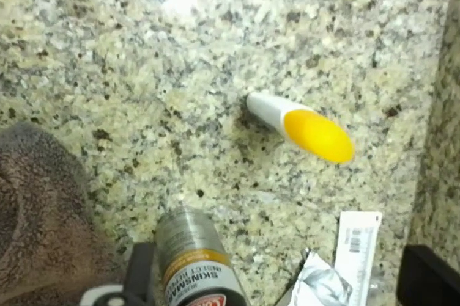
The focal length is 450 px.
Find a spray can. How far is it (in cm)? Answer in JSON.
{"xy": [206, 302], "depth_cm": 25.1}
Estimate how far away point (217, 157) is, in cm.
36.4
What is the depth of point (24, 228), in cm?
26.8
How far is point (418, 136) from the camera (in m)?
0.38
